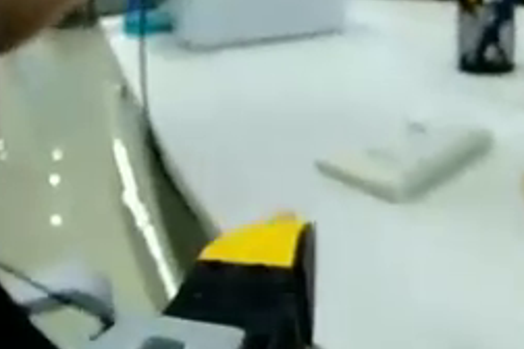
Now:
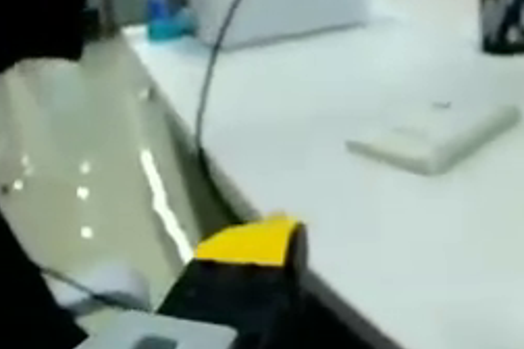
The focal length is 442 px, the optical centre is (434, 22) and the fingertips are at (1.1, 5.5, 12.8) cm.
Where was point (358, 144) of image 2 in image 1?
[327, 165]
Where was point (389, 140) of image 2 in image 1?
[358, 162]
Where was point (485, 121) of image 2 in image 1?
[457, 147]
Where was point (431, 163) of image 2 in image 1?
[399, 189]
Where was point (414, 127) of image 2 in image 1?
[385, 149]
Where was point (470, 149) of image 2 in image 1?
[440, 177]
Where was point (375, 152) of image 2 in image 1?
[343, 175]
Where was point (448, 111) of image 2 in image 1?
[420, 133]
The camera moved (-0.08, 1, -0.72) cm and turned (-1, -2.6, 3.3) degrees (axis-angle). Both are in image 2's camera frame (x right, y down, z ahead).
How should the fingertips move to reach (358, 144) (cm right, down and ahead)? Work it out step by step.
Match in image 1: (327, 165)
Lens distortion: too large to triangulate
Depth ≈ 30.0 cm
Right of the camera ≈ -5.3 cm
Down from the camera ≈ 8.6 cm
From the fingertips = (right, down, depth) − fingertips = (-5.3, 8.6, 30.0) − (1.1, 5.5, 12.8) = (-6.4, 3.1, 17.2) cm
Between the fingers? no
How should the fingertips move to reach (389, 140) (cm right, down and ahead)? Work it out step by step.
Match in image 1: (358, 162)
Lens distortion: too large to triangulate
Depth ≈ 29.6 cm
Right of the camera ≈ -3.1 cm
Down from the camera ≈ 8.1 cm
From the fingertips = (right, down, depth) − fingertips = (-3.1, 8.1, 29.6) − (1.1, 5.5, 12.8) = (-4.2, 2.6, 16.8) cm
Between the fingers? no
